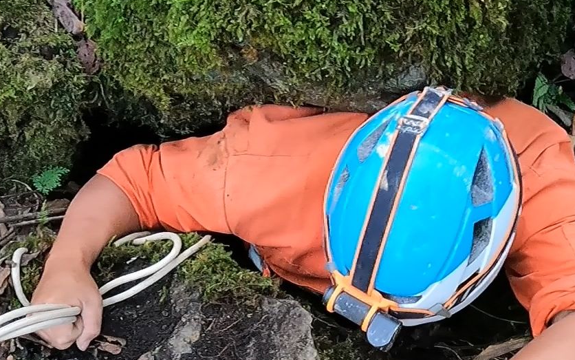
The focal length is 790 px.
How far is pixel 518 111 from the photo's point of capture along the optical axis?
2488 millimetres

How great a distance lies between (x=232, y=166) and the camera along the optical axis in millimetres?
2391

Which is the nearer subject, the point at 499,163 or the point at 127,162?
the point at 499,163

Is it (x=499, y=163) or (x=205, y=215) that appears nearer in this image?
(x=499, y=163)

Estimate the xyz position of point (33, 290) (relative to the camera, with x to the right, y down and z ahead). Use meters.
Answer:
(-0.73, 0.32, 2.23)

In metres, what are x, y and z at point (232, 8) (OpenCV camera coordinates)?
(-0.15, -0.47, 2.20)

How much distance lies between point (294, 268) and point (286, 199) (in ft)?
0.89

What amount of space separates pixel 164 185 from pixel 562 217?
3.87 ft

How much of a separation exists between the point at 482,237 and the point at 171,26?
41.1 inches

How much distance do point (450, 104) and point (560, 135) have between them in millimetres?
486

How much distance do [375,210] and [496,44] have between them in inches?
29.3

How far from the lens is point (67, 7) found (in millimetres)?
2581

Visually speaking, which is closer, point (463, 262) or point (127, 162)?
point (463, 262)

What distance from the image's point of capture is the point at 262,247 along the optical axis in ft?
8.13

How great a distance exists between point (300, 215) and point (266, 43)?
0.52 metres

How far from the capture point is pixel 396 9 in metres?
2.20

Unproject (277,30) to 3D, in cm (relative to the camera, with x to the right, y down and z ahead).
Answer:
(-3, -41, 222)

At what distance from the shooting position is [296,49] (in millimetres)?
2254

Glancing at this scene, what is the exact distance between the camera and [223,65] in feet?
7.71

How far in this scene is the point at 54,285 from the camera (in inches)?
84.1

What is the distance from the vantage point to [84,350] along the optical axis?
2.13 m
